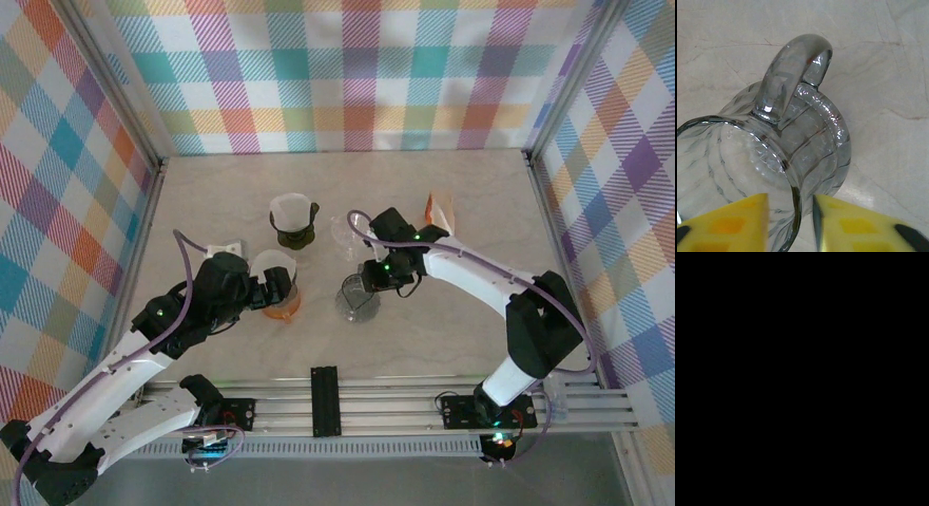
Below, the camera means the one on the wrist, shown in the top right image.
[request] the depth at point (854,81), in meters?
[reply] 0.159 meters
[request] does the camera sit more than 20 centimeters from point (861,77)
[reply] no
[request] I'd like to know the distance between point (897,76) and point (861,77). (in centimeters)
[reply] 2.4 centimeters
